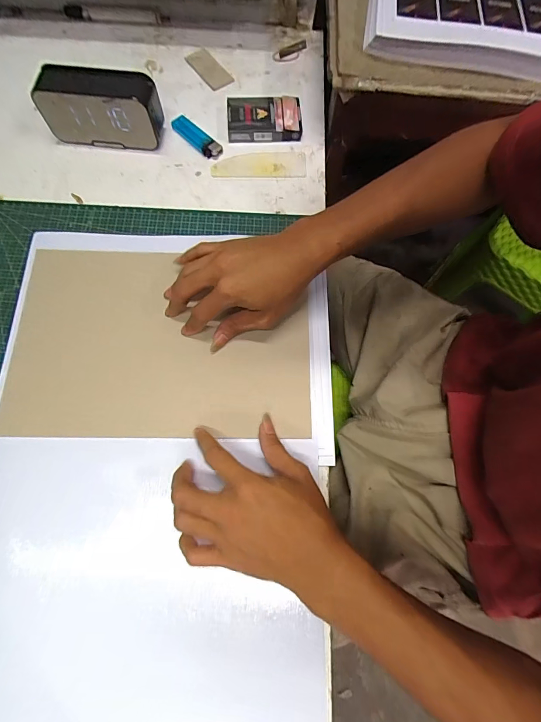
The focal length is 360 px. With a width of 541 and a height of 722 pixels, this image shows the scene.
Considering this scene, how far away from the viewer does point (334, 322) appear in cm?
56.2

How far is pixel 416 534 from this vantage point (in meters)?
0.403

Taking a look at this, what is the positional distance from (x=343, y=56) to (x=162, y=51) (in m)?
0.323

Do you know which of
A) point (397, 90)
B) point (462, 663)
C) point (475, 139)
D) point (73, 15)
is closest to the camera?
point (462, 663)

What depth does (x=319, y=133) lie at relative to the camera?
499mm

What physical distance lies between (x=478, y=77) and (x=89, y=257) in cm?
49.0

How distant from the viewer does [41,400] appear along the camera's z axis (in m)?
0.362

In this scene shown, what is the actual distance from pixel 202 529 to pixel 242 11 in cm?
72.0

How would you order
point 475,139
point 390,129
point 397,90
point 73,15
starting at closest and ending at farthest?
point 475,139 < point 397,90 < point 390,129 < point 73,15

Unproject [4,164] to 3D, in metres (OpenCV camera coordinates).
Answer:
(-0.348, -0.258, 0.468)

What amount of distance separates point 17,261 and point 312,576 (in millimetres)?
459

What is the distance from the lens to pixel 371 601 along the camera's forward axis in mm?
252

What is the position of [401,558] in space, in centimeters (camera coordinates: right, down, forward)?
(14.2, 21.4, 38.8)

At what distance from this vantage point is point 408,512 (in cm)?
41.5

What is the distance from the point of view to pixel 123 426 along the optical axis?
0.354 metres

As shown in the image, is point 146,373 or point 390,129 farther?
point 390,129

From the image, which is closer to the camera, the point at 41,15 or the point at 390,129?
the point at 390,129

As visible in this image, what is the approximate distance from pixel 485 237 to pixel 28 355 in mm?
823

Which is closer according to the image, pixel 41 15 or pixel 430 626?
pixel 430 626

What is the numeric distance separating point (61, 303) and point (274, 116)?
1.195 feet

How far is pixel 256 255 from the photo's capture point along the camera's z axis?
323 millimetres

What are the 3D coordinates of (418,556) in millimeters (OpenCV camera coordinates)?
(161, 213, 389)

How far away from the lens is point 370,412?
47.3 cm
